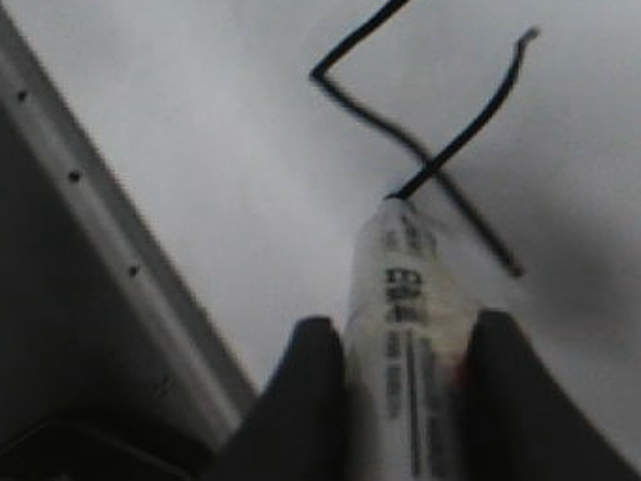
The camera is separated from the point at (2, 21) by 272 millimetres.
Along the camera's viewing axis, the point at (16, 272) is 1253 millimetres out.
The point at (509, 431) is at a depth of 87 millimetres.
Taking depth into account, the point at (36, 136) and the point at (16, 272) are 1037 millimetres apart.
Measured from the camera, the farther of the point at (36, 136) and the point at (261, 74) is the point at (36, 136).
The camera sees the point at (427, 478) at a depth of 91 millimetres.
